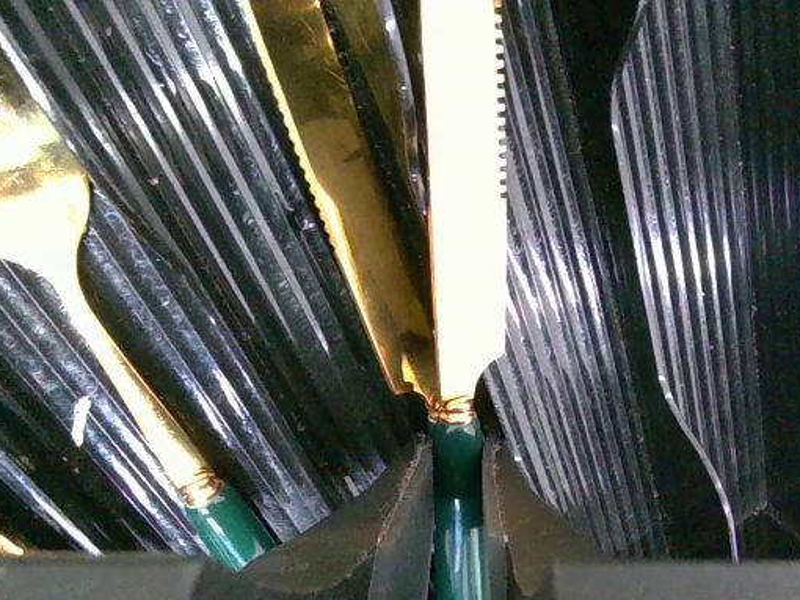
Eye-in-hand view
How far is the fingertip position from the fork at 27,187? approximately 3.9 in
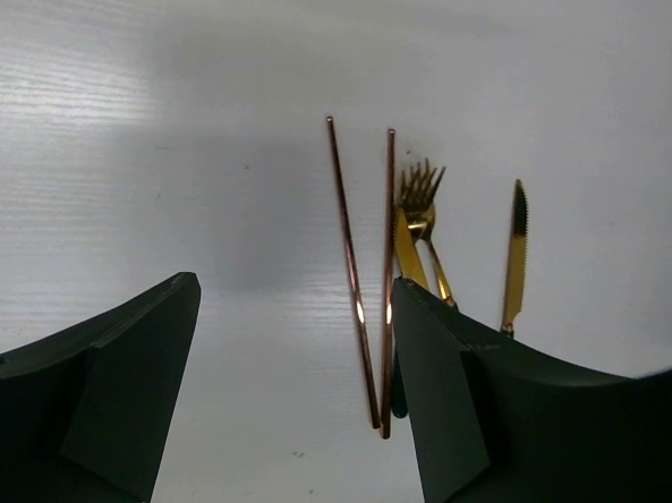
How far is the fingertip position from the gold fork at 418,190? approximately 6.2 in
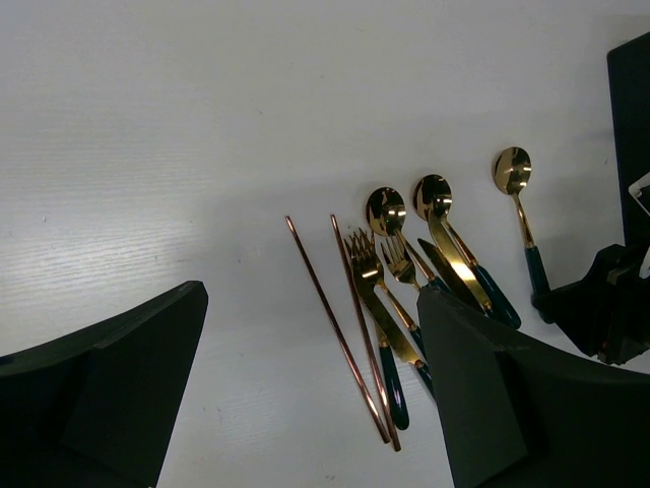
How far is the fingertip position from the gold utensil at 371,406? approximately 10.1 in
